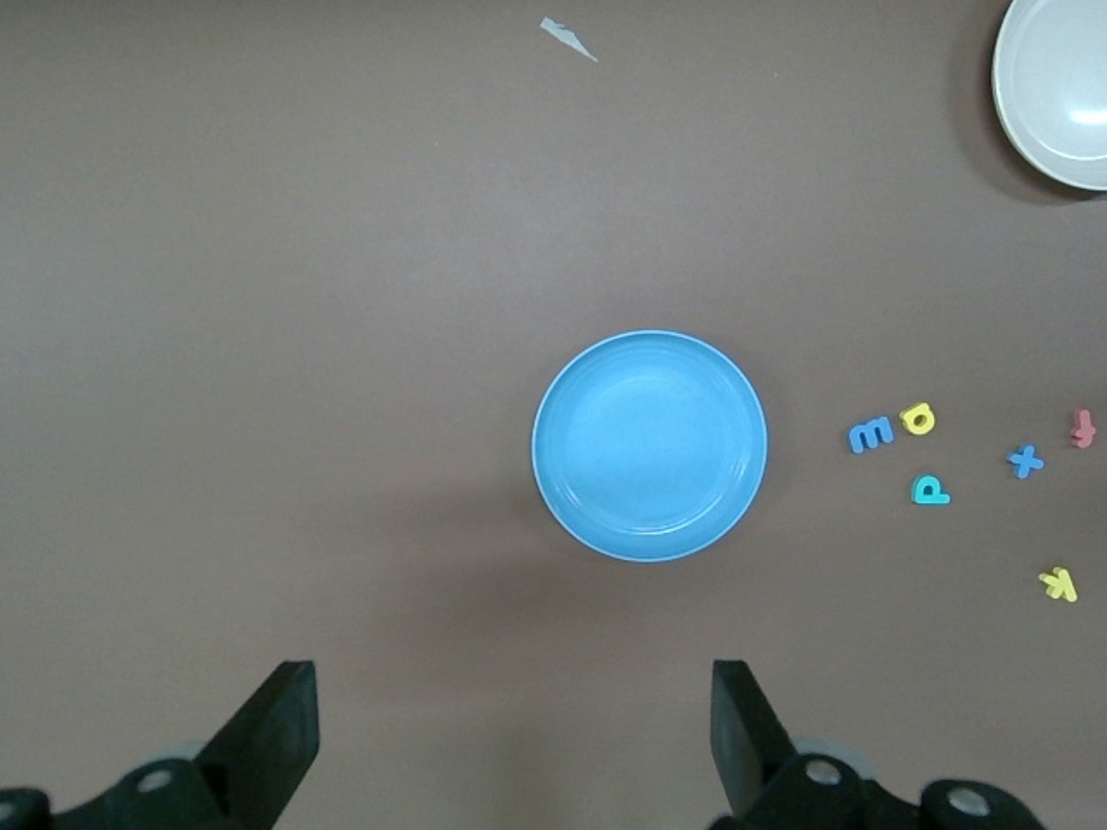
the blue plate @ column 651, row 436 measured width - 19.7 cm
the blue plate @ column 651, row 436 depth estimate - 57.9 cm
